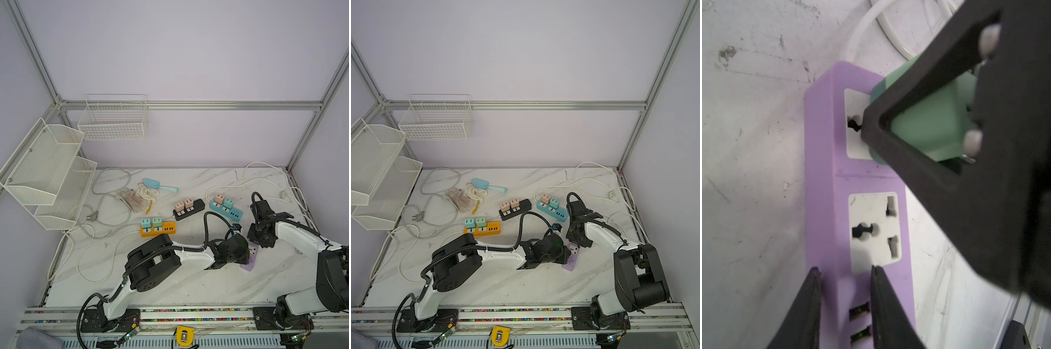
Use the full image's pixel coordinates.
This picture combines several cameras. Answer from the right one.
What is the fingertip distance to the green plug at column 928, row 122 in metres? Answer: 0.074 meters.
How much higher or lower than the tool line is the empty socket at column 874, row 233, as seen by the wrist camera in metres? Answer: Up: 0.011 meters.
From where this photo was taken, how far away is the empty socket at column 874, row 233 in metres? Answer: 0.104 meters.
